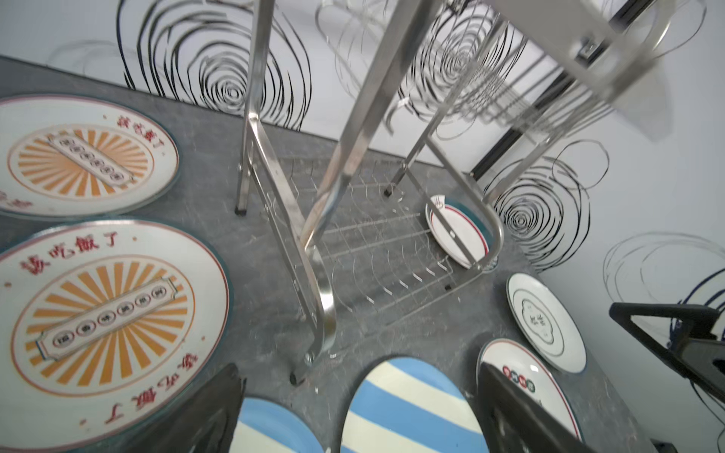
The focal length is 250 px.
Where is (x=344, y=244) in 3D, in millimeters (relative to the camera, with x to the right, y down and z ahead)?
(-28, 23, 427)

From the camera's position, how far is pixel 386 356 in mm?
351

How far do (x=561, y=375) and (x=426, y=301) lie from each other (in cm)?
30.7

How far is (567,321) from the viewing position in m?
0.56

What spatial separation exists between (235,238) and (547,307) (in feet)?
2.14

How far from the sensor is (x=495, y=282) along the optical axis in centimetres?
55.9

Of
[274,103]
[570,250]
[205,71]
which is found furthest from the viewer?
[570,250]

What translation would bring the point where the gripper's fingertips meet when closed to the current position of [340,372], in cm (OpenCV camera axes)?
(-2.4, 11.2, 21.7)

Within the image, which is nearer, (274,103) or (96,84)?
(96,84)

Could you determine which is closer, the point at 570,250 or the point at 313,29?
the point at 313,29

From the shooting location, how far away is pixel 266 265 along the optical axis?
1.134ft

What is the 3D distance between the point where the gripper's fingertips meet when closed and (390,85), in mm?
116

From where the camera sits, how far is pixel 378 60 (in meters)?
0.11

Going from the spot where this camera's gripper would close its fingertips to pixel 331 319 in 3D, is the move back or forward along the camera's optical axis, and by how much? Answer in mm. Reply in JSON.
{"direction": "forward", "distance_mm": 101}

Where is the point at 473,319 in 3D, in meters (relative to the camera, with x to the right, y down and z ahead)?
(0.205, 0.152, 0.463)

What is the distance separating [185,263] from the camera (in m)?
0.29

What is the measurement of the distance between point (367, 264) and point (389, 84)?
0.33 meters

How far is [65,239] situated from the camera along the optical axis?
0.25m

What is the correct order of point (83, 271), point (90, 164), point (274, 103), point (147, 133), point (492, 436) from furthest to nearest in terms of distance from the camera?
point (274, 103) → point (147, 133) → point (90, 164) → point (83, 271) → point (492, 436)

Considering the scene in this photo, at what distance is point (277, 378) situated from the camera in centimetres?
27.7

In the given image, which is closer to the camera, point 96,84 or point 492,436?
point 492,436

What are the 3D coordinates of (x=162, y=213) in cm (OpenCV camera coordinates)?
(-25.2, -2.0, 32.3)

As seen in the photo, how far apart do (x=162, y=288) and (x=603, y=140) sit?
35.81 inches

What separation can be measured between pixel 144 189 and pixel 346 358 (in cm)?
32.4

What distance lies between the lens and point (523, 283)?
0.58m

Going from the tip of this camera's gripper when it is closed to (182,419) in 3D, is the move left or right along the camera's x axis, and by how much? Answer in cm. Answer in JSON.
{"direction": "left", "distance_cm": 4.5}

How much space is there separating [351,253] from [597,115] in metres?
0.70
